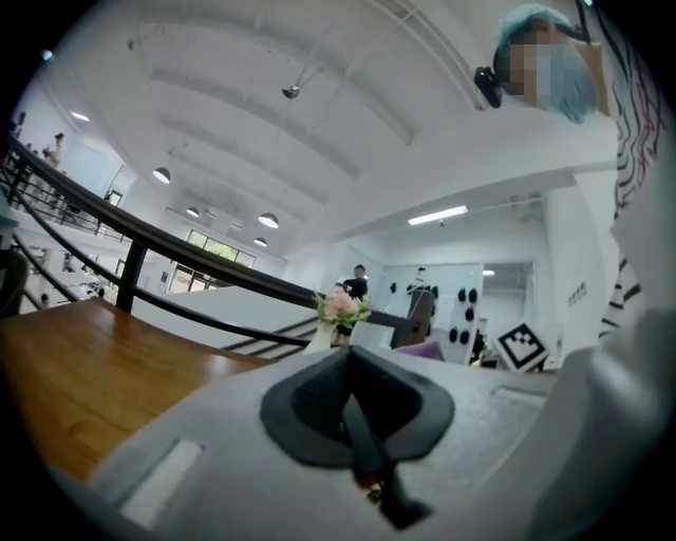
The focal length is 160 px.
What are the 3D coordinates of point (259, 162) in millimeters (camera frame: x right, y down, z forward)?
(-2304, -2914, 3557)

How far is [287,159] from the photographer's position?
3389mm

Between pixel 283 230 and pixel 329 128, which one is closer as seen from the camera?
pixel 329 128

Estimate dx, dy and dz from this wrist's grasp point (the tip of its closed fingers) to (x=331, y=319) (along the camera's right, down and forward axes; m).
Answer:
(-0.050, 0.108, 0.386)

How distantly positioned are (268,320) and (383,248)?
3.90m

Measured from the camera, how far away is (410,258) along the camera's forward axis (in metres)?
4.09

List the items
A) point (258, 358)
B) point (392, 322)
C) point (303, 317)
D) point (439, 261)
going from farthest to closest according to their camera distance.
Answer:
point (439, 261)
point (303, 317)
point (392, 322)
point (258, 358)

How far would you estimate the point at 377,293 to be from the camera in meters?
4.64

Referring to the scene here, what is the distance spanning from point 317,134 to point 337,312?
3647mm

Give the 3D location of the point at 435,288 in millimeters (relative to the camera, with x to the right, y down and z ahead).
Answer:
(2059, 444, 3301)

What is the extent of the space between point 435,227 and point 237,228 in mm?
6864

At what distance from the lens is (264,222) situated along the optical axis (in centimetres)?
377.6

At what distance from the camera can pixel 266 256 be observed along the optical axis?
20.220 feet

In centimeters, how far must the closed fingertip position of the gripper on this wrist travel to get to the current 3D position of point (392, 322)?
101.0

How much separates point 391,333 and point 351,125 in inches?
131.49

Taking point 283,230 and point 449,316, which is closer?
point 449,316

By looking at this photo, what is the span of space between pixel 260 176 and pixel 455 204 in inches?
190.48

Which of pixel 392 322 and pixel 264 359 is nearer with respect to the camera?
pixel 264 359

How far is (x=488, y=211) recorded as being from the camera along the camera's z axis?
266.5cm

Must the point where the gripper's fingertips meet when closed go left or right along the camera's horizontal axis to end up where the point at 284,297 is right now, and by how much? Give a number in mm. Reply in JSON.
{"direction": "left", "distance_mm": 249}

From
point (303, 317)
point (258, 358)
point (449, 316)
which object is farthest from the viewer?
point (449, 316)

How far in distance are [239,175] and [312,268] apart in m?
3.70

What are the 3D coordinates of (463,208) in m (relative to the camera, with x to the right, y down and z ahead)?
(2.116, -1.082, 2.360)

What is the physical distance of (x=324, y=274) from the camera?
3.67m

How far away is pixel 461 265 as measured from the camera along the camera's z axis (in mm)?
2991

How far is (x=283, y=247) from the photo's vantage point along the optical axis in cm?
646.7

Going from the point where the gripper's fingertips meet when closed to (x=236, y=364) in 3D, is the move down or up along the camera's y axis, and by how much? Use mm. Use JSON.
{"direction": "down", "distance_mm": 264}
